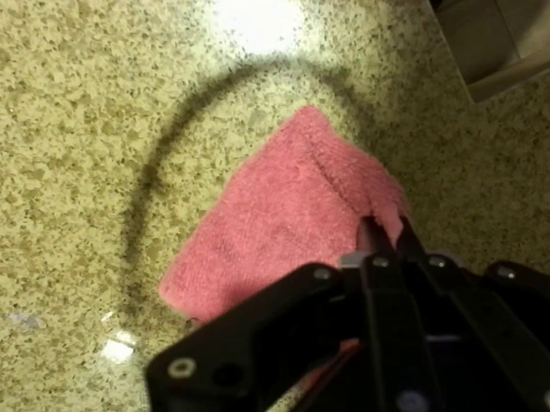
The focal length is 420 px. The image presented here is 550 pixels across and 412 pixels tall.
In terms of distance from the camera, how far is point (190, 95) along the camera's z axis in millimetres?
273

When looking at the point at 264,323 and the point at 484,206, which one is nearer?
the point at 264,323

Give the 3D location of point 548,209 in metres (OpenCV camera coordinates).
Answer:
(0.189, 0.002, 0.275)

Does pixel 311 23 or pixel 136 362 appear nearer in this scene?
pixel 311 23

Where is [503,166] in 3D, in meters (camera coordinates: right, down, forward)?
(0.155, -0.027, 0.273)

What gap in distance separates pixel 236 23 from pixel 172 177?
0.347ft

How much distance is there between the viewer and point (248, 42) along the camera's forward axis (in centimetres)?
26.8

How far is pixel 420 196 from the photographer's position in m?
0.278

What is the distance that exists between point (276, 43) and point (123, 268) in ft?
0.582

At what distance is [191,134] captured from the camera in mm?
276

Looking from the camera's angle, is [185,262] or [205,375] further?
[185,262]

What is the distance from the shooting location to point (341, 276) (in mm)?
125

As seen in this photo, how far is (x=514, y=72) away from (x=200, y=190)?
0.222 meters

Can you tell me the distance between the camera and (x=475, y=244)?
28.1cm

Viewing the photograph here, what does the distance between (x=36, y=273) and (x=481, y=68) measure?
0.321 metres

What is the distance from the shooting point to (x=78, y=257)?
0.287m

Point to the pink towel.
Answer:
[287,215]

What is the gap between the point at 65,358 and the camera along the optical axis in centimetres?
29.7
